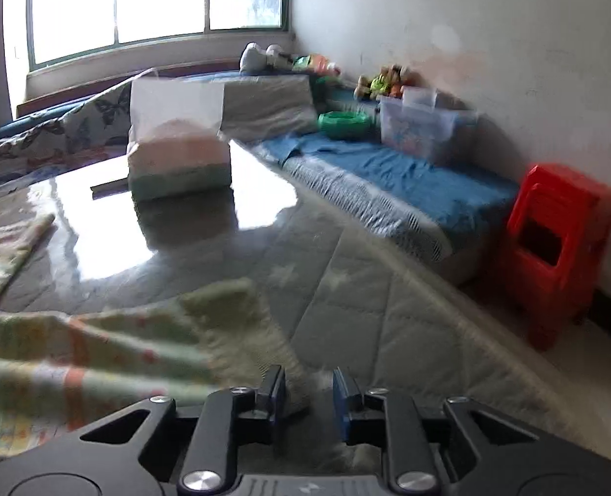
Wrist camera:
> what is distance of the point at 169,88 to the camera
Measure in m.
0.384 m
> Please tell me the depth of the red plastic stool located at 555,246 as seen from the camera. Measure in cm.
99.0 cm
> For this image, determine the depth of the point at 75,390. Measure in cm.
15.4 cm
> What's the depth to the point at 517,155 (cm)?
134.0 cm
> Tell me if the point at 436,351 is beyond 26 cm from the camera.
No
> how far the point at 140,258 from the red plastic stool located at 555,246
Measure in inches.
46.7 in
